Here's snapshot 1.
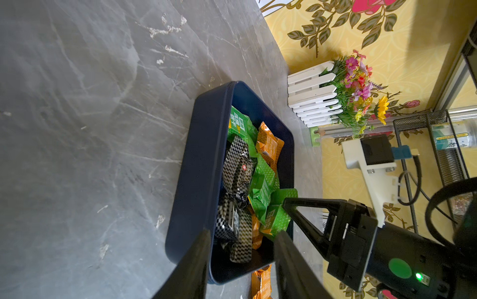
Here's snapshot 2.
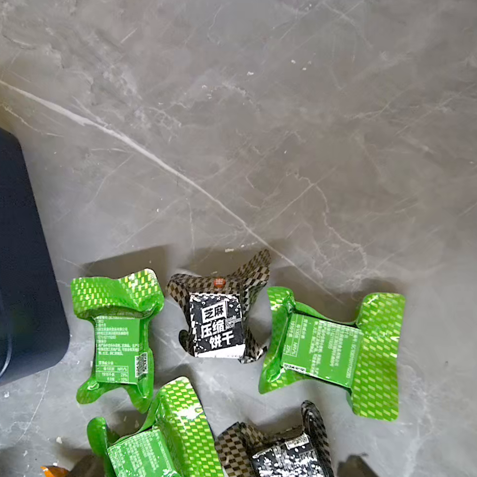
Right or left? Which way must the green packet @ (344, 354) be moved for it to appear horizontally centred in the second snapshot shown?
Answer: left
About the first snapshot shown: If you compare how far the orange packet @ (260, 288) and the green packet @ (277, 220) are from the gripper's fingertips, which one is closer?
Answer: the green packet
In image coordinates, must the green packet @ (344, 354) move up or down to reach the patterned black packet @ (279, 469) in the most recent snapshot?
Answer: down
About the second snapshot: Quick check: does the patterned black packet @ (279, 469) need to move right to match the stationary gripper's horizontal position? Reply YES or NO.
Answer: NO
